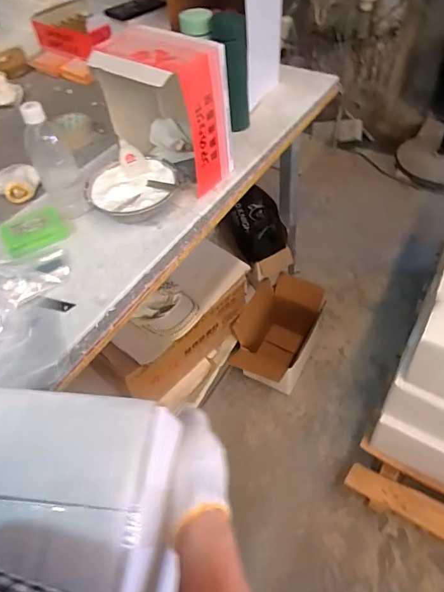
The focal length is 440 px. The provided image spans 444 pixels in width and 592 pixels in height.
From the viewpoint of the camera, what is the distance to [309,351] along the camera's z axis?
1.50 meters

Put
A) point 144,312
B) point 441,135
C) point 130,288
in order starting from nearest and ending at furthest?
point 130,288 → point 144,312 → point 441,135

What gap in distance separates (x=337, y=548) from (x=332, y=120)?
2.17 m

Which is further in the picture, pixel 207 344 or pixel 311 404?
pixel 311 404

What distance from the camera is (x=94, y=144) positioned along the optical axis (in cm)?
94.0

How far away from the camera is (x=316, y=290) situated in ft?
4.51

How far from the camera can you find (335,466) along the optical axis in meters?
1.27

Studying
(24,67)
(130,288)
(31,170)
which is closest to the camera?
(130,288)

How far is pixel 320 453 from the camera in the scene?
1.30 meters

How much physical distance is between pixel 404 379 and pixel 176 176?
0.62m

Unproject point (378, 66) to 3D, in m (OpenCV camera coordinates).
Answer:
(0.877, -1.292, 2.297)

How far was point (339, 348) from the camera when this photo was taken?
149.4 centimetres

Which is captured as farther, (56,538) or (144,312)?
(144,312)

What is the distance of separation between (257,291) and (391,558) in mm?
781

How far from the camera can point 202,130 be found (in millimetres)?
713

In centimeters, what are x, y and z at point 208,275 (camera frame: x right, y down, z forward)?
(-3.3, -6.3, 120.4)

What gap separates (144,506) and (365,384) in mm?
1163

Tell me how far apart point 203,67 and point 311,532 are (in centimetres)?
113.4

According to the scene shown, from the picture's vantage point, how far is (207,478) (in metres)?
0.41

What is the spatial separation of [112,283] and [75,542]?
0.41m

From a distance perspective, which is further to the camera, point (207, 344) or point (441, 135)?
point (441, 135)

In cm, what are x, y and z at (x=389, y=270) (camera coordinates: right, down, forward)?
(68.2, -10.9, 174.0)

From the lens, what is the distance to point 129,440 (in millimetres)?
364
